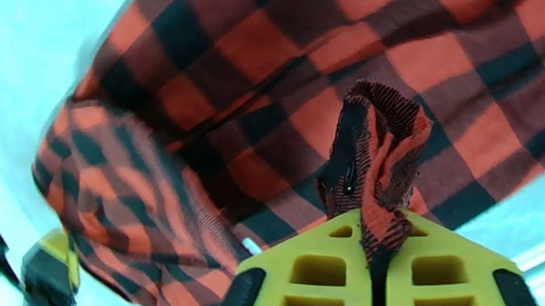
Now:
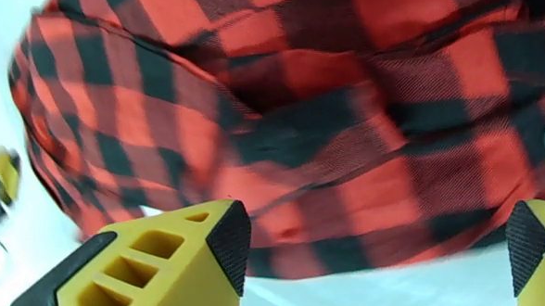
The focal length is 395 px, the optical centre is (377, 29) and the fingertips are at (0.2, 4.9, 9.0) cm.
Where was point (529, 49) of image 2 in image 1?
out of view
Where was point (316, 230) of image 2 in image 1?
[438, 193]
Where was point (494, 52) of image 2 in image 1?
out of view
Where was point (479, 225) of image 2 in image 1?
out of view
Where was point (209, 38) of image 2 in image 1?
[299, 64]
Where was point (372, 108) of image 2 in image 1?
[467, 73]
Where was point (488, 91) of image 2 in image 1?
out of view
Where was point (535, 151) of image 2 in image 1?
out of view
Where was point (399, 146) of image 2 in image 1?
[494, 95]
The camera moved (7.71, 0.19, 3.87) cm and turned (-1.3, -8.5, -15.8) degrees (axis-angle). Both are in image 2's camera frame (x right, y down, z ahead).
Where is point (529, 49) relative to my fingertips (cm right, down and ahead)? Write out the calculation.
In image 1: out of view, so can't triangulate
Depth ≈ 13.2 cm
Right of the camera ≈ 5.4 cm
Down from the camera ≈ 0.7 cm
Offset = (right, down, depth) - fingertips = (5.4, 0.7, 13.2) - (0.2, 4.9, 9.0) = (5.2, -4.2, 4.2) cm
If I closed now, would that point be between the fingertips? no
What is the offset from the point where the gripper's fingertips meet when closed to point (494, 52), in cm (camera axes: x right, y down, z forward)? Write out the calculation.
In image 1: out of view, so can't triangulate
Depth ≈ 13.9 cm
Right of the camera ≈ 4.3 cm
Down from the camera ≈ 0.9 cm
Offset = (right, down, depth) - fingertips = (4.3, 0.9, 13.9) - (0.2, 4.9, 9.0) = (4.1, -4.0, 4.9) cm
If I closed now, would that point be between the fingertips? no
